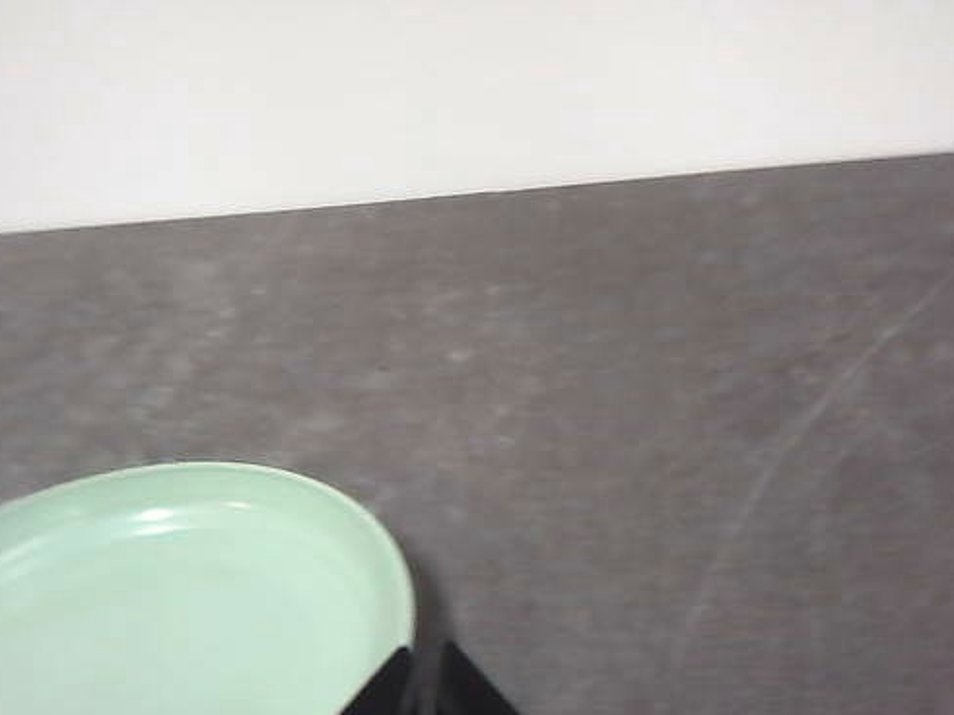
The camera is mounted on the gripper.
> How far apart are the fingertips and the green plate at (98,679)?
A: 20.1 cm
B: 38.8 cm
A
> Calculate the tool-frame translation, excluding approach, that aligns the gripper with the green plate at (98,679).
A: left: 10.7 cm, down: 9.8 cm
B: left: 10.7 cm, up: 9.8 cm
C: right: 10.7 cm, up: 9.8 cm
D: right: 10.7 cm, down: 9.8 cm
A
